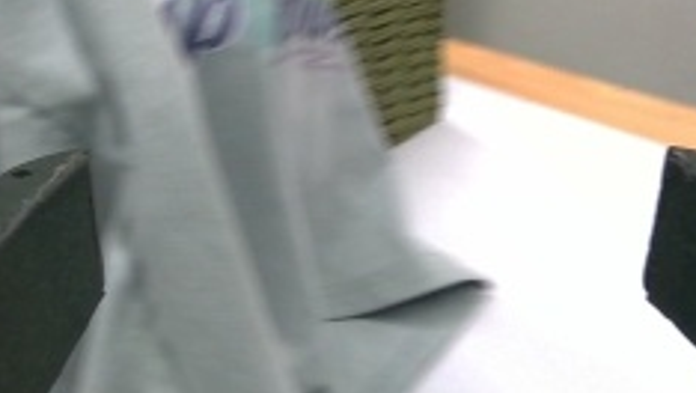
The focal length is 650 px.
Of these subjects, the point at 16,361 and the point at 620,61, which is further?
the point at 620,61

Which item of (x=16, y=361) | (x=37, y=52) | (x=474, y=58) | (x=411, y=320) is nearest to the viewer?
(x=16, y=361)

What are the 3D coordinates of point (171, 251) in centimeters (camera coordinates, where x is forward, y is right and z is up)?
(17.4, -4.8, -1.5)

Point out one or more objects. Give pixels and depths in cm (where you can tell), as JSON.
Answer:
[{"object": "garment", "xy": [179, 78]}, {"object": "basket", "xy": [388, 34], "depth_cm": 39.3}]

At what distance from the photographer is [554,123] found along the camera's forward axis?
17.72 inches

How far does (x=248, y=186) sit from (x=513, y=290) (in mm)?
155

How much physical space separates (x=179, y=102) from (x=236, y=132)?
2.23 inches

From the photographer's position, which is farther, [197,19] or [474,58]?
[474,58]

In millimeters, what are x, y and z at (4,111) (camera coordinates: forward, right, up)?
(174, -96, 24)

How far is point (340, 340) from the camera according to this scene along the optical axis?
30.7 centimetres

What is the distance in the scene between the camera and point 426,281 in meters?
0.33

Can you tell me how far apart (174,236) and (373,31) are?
0.24 meters

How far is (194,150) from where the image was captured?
17.5cm

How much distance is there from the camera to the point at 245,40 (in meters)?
0.22

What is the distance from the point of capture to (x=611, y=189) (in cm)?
38.6

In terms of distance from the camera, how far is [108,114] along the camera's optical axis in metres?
0.17

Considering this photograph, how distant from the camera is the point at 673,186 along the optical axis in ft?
0.31

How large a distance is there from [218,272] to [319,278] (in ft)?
0.50
